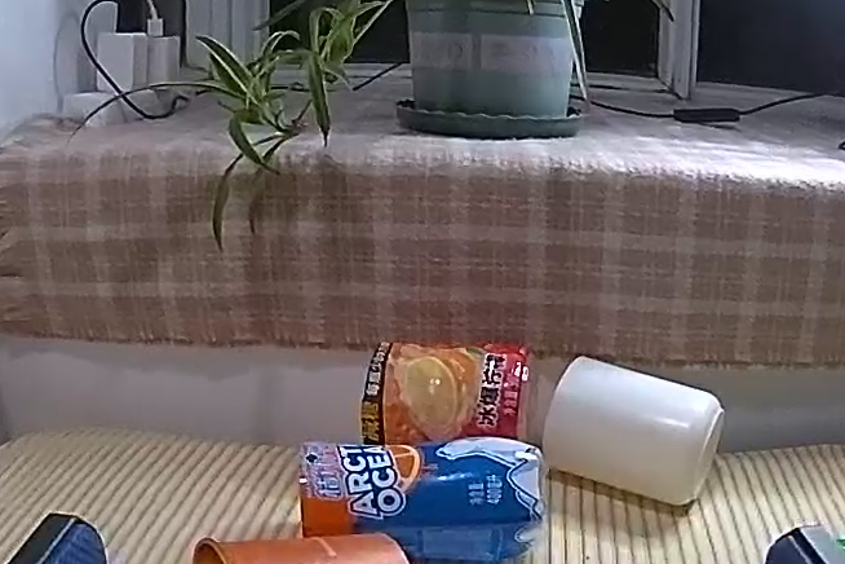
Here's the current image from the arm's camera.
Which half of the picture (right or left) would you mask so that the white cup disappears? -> right
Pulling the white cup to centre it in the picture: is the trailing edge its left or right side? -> right
